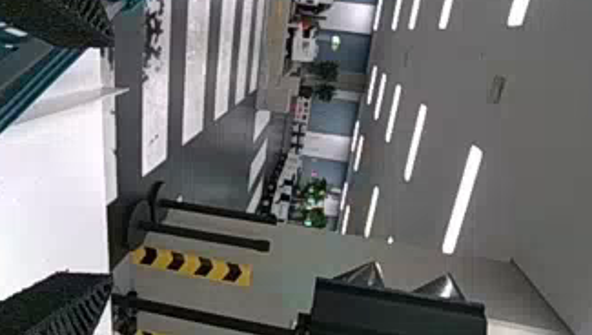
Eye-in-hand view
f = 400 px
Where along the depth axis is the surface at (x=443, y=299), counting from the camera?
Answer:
174 cm
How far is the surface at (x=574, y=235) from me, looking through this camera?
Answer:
254 cm
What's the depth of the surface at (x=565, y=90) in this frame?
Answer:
283 cm
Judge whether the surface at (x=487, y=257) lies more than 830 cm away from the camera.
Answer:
no
